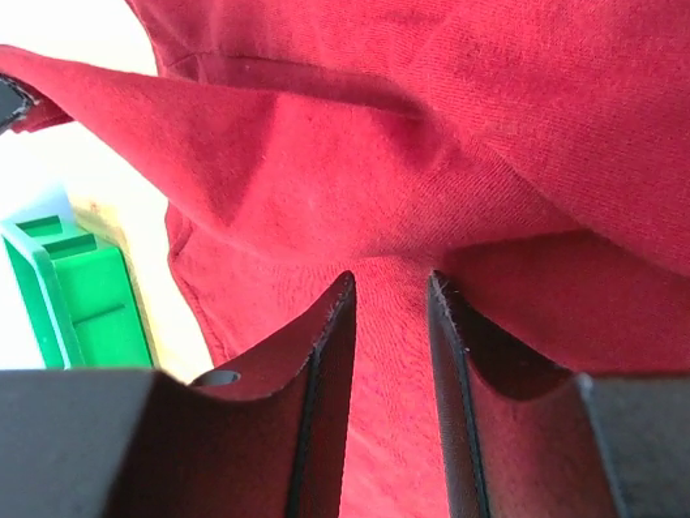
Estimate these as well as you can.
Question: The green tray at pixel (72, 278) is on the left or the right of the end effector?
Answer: left

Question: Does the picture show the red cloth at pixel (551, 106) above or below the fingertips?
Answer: above

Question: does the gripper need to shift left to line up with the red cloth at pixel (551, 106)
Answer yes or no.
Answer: no

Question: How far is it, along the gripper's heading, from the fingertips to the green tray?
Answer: 0.140 m

